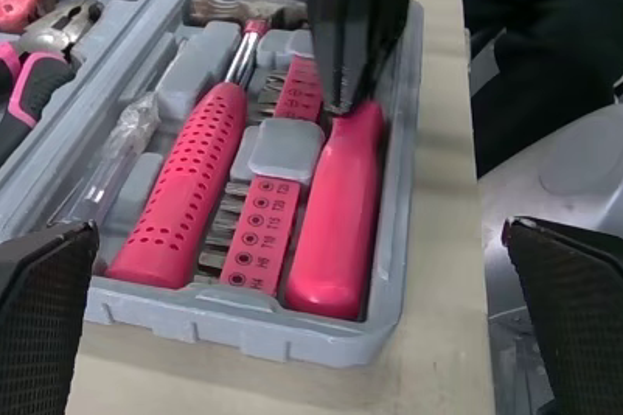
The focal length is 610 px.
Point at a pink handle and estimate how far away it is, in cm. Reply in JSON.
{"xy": [328, 274], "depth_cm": 16.8}
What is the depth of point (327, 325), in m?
0.15
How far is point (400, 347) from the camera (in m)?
0.17
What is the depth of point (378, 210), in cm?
19.4
